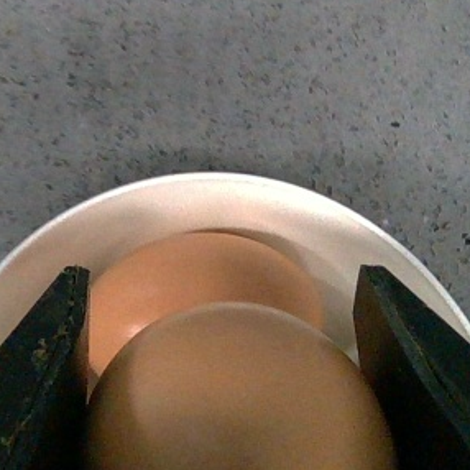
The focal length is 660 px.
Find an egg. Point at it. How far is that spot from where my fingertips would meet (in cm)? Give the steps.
Where the fingertips would meet: at (207, 290), depth ≈ 10.0 cm
Egg: at (232, 418), depth ≈ 7.7 cm
Ahead = object depth − fingertip depth = 7.7 − 10.0 = -2.3 cm
Right of the fingertips ≈ 0.1 cm
Down from the fingertips ≈ 1.0 cm
Straight-line distance = √(ahead² + right² + down²) = √((-2.3)² + 0.1² + 1.0²) = 2.5 cm
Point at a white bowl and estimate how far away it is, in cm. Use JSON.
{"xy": [303, 224], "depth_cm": 15.0}
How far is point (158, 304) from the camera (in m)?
0.14
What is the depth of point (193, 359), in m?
0.08
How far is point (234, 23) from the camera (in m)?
0.23
